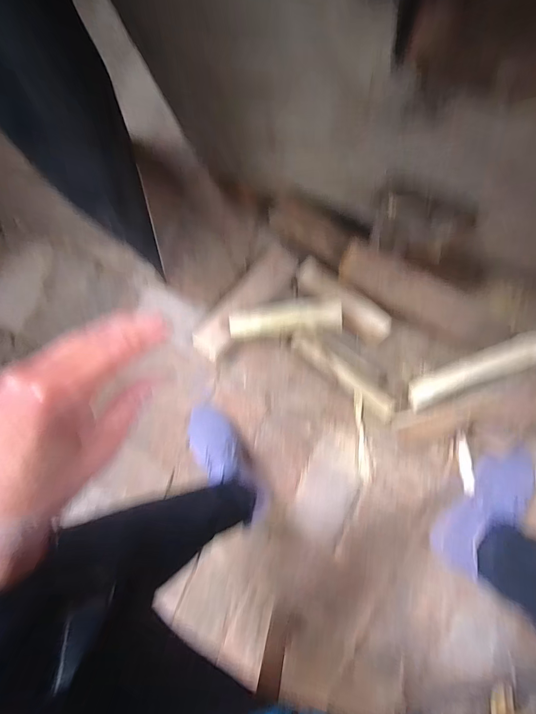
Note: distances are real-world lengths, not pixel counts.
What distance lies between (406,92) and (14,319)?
856 millimetres

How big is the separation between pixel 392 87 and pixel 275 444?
573 mm

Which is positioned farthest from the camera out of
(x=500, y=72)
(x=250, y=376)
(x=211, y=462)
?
(x=250, y=376)

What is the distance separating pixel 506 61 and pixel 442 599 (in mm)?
797

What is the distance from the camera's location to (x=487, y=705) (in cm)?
60.4

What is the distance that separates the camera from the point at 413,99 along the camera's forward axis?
0.338 metres

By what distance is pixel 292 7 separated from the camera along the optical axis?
30.3 cm

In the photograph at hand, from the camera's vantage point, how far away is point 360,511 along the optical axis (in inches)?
25.43

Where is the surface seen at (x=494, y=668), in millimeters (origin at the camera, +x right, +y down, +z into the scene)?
(415, 573, 614)

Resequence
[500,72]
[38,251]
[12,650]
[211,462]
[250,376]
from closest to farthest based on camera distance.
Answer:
[12,650]
[500,72]
[211,462]
[250,376]
[38,251]

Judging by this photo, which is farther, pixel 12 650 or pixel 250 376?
pixel 250 376

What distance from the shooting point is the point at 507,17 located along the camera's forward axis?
300mm

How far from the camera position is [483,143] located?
353 mm

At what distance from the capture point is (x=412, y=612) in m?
0.631

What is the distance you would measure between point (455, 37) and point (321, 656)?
0.969m

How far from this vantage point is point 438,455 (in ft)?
2.033

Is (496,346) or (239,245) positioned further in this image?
(239,245)

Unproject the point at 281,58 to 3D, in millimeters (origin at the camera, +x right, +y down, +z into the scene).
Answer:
(14, -325, 364)

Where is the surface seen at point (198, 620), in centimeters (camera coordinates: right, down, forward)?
(-14.4, 54.9, 69.5)

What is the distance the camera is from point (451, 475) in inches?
24.21

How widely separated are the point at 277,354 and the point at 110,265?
0.423 metres

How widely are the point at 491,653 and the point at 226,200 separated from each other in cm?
100.9

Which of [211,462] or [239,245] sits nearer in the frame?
[211,462]
